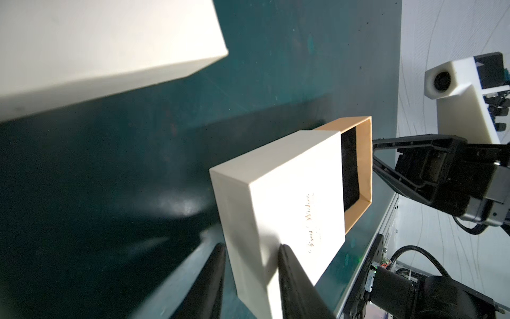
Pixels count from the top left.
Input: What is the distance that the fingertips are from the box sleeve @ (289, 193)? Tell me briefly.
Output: 3.7 cm in a straight line.
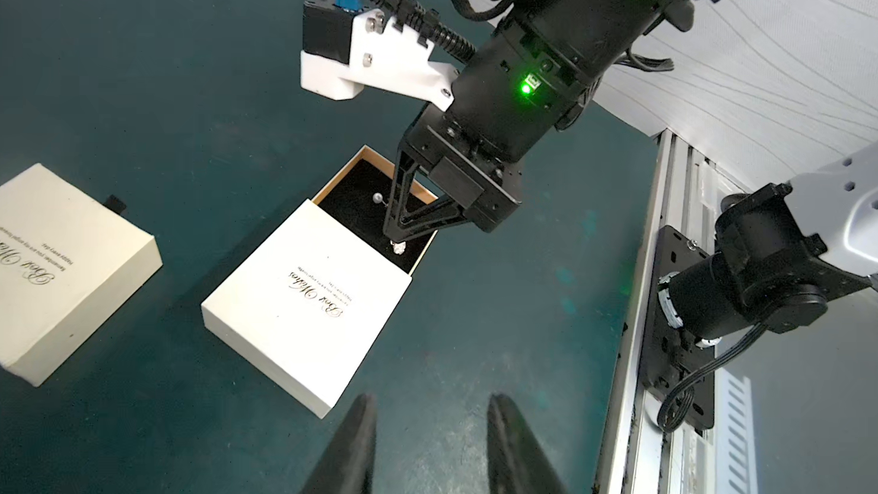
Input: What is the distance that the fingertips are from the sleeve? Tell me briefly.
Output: 16.5 cm in a straight line.
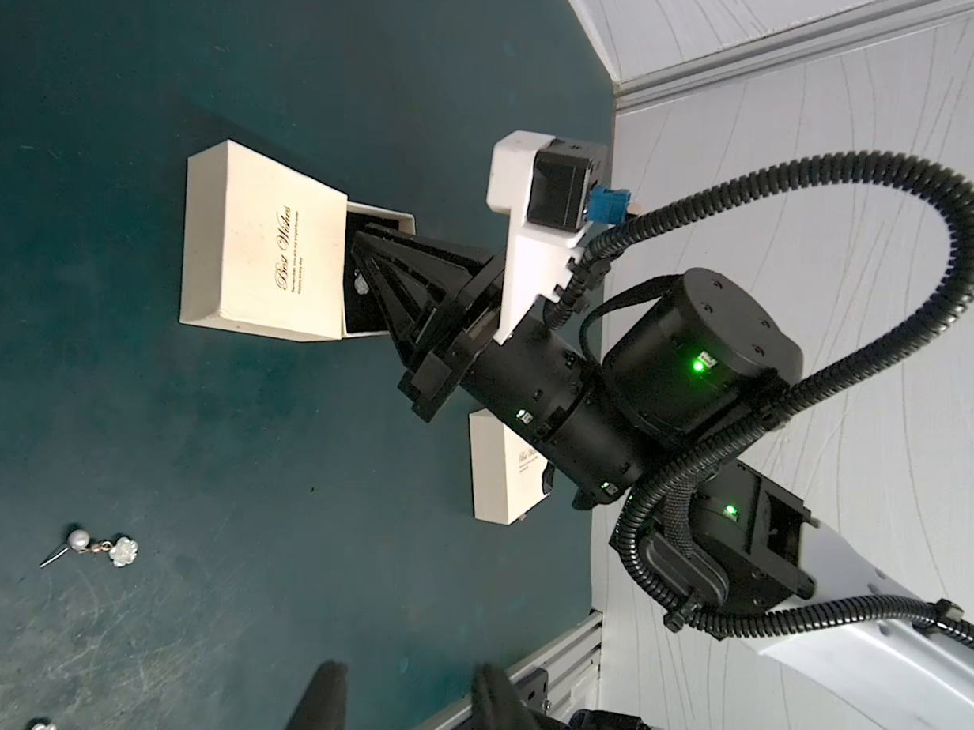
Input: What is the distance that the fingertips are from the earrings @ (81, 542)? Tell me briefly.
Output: 19.6 cm in a straight line.
